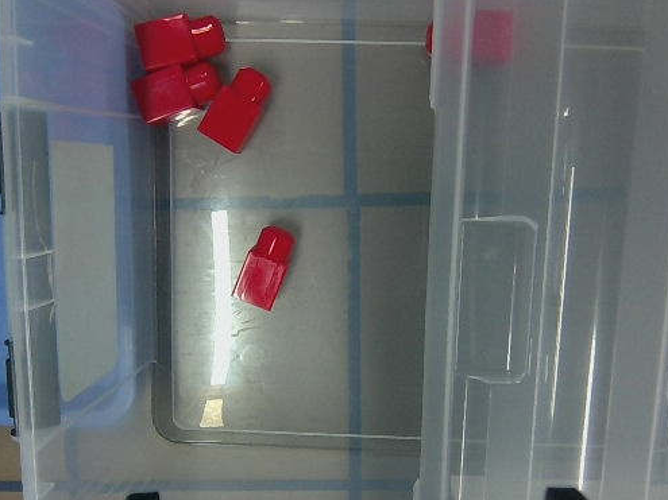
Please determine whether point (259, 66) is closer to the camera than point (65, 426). no
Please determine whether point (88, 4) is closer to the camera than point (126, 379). yes
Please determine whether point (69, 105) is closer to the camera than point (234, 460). yes
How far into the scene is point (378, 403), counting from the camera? about 50.0 cm
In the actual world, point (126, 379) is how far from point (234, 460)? about 12.0 cm
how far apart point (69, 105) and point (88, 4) about 6.5 cm
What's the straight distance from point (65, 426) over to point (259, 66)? about 28.1 cm
